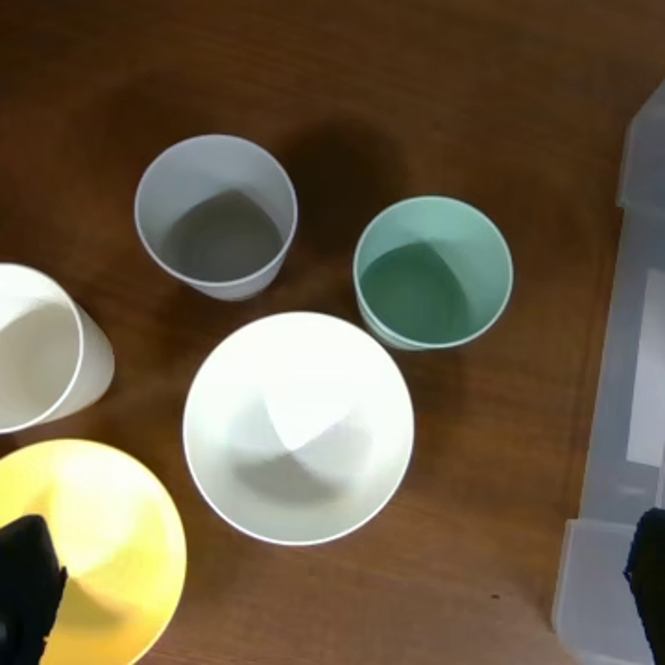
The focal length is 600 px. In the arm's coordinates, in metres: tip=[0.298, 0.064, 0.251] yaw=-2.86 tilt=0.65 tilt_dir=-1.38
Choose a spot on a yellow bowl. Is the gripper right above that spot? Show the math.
Yellow bowl: at (72, 481)
Where the gripper would land: (317, 474)
Gap right in the image ~ -0.138 m
Gap up in the image ~ -0.005 m
Image right, in the arm's axes = (cos(yaw), sin(yaw)) = (cos(-2.86), sin(-2.86)) = (-0.961, -0.278)
Image up, in the arm's axes = (-sin(yaw), cos(yaw)) = (0.278, -0.961)
Move = gap right * image right + gap up * image up = -0.138 * (-0.961, -0.278) + (-0.005) * (0.278, -0.961) = (0.131, 0.043) m
Goal = tip + move = (0.298, 0.064) + (0.131, 0.043) = (0.429, 0.107) m
Length of the move = sqrt(0.131**2 + 0.043**2) = 0.138 m
Lined up (within 0.02 m)? 0.138 >= 0.02, so no
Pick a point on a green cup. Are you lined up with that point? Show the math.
Green cup: at (433, 261)
Where the gripper would land: (317, 474)
Gap right in the image ~ 0.067 m
Gap up in the image ~ 0.127 m
Image right, in the arm's axes = (cos(yaw), sin(yaw)) = (cos(-2.86), sin(-2.86)) = (-0.961, -0.278)
Image up, in the arm's axes = (-sin(yaw), cos(yaw)) = (0.278, -0.961)
Move = gap right * image right + gap up * image up = 0.067 * (-0.961, -0.278) + 0.127 * (0.278, -0.961) = (-0.029, -0.141) m
Goal = tip + move = (0.298, 0.064) + (-0.029, -0.141) = (0.269, -0.077) m
Length of the move = sqrt((-0.029)**2 + (-0.141)**2) = 0.144 m
Lined up (within 0.02 m)? 0.144 >= 0.02, so no
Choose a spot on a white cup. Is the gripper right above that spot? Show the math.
White cup: at (10, 350)
Where the gripper would land: (317, 474)
Gap right in the image ~ -0.176 m
Gap up in the image ~ 0.068 m
Image right, in the arm's axes = (cos(yaw), sin(yaw)) = (cos(-2.86), sin(-2.86)) = (-0.961, -0.278)
Image up, in the arm's axes = (-sin(yaw), cos(yaw)) = (0.278, -0.961)
Move = gap right * image right + gap up * image up = -0.176 * (-0.961, -0.278) + 0.068 * (0.278, -0.961) = (0.188, -0.016) m
Goal = tip + move = (0.298, 0.064) + (0.188, -0.016) = (0.486, 0.048) m
Length of the move = sqrt(0.188**2 + (-0.016)**2) = 0.189 m
Lined up (within 0.02 m)? 0.189 >= 0.02, so no
